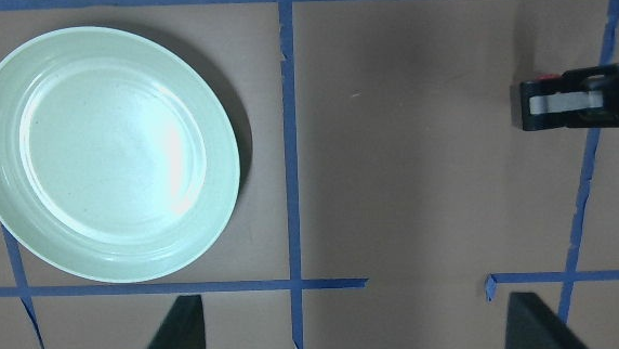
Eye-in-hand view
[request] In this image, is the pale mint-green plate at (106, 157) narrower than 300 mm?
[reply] yes
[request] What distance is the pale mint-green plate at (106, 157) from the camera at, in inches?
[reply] I'd estimate 15.6 in.
